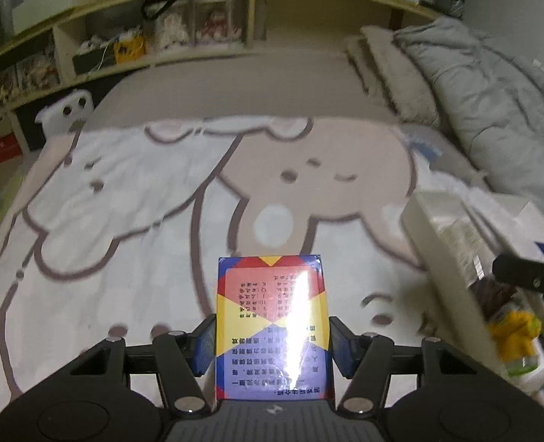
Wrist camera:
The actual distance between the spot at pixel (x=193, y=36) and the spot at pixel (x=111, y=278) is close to 96 centimeters.
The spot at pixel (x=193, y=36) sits 86 centimeters from the camera.
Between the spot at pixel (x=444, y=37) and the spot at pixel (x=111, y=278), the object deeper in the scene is the spot at pixel (x=444, y=37).
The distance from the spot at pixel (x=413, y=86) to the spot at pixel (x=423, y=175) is 37 centimeters.
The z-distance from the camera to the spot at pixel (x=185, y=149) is 43 centimeters.
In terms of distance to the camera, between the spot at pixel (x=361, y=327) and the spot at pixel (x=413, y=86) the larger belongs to the spot at pixel (x=413, y=86).
